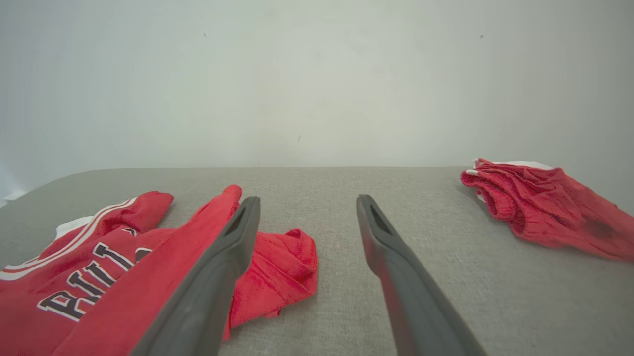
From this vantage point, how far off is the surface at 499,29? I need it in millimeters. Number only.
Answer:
448
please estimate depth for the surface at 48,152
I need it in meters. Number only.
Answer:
0.755
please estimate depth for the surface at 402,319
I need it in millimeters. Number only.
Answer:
64
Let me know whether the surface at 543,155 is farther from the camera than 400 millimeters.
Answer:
Yes
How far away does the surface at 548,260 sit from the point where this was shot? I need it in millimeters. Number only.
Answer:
226
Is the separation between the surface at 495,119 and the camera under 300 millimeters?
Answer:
No
